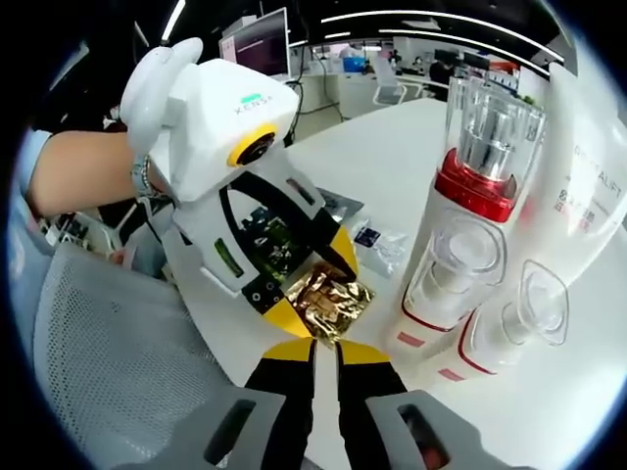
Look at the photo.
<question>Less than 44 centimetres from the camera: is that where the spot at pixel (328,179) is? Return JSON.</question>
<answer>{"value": true}</answer>
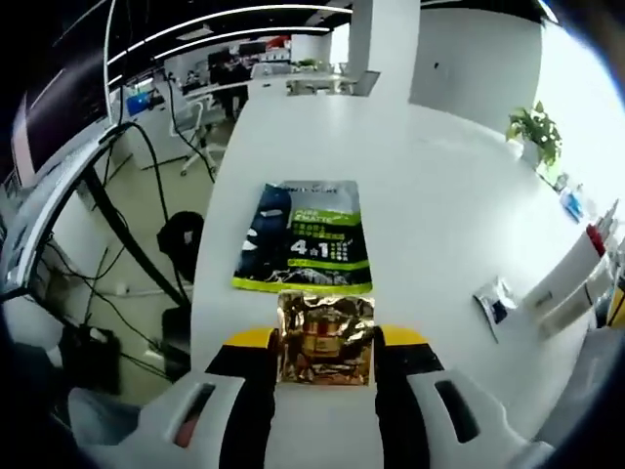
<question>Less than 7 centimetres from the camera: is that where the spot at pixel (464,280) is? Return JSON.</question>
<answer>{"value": false}</answer>
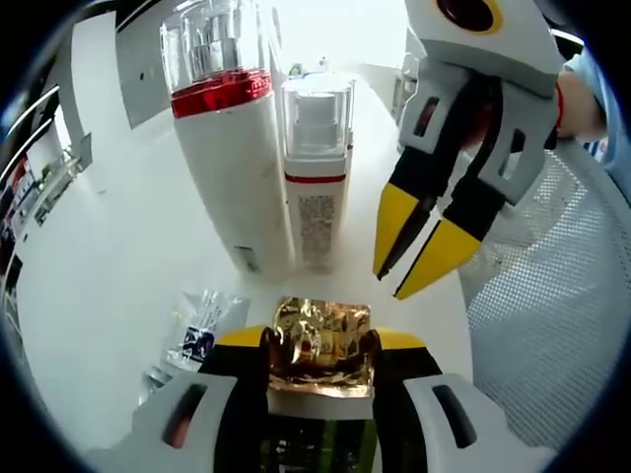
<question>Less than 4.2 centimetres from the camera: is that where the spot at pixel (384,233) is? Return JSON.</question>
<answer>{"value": false}</answer>
